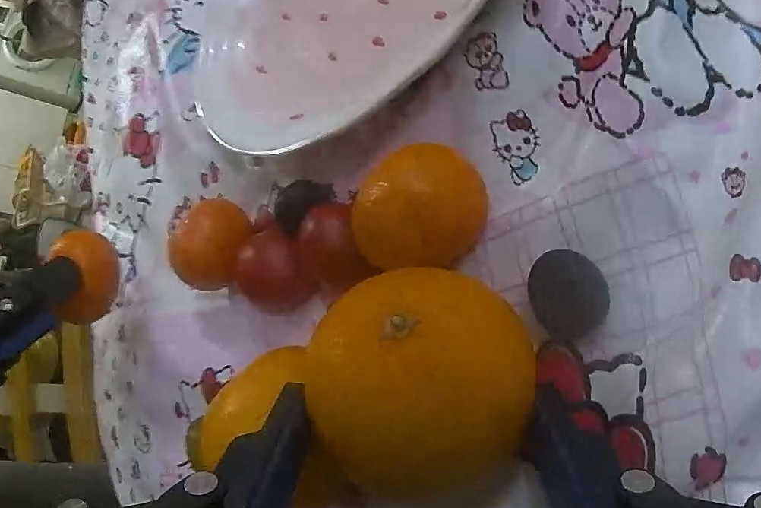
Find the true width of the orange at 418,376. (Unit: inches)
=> The orange at 418,376: about 2.2 in.
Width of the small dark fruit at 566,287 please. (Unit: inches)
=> 0.9 in or so.
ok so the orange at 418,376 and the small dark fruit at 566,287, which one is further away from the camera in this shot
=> The small dark fruit.
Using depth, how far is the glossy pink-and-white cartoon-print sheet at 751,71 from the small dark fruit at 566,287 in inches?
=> That's roughly 3.6 in.
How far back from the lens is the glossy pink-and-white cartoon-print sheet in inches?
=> Roughly 4.2 in from the viewpoint.
